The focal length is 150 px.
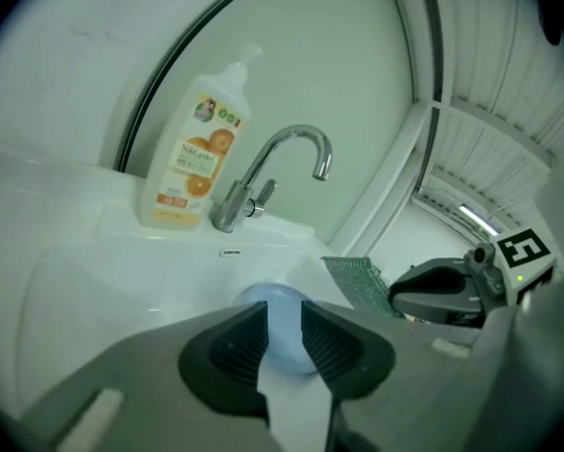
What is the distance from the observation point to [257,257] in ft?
1.200

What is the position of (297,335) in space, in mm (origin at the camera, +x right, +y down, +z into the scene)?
(37, 261, 316)

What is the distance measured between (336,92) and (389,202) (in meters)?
1.804

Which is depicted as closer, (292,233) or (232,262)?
(232,262)

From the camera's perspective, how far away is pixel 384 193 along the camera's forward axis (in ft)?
3.907

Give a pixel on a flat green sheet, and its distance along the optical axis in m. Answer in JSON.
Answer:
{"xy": [361, 281], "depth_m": 0.159}

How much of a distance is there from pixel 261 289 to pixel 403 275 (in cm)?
32.0

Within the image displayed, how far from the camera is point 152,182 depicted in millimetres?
153

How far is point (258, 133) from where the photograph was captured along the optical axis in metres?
0.419

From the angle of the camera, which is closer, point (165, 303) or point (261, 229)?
point (165, 303)

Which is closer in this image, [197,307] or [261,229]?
[197,307]

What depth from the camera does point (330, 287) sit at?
1.431 feet

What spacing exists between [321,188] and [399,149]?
1.047m

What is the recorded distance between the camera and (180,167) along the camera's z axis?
0.540 feet

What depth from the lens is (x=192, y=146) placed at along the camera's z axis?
160mm

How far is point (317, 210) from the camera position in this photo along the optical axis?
89.5 cm

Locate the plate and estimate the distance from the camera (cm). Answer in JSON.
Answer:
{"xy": [272, 305], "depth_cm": 35.9}

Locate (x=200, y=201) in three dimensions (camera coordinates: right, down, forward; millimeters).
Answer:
(-123, -37, 212)

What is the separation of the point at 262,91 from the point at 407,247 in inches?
144.30
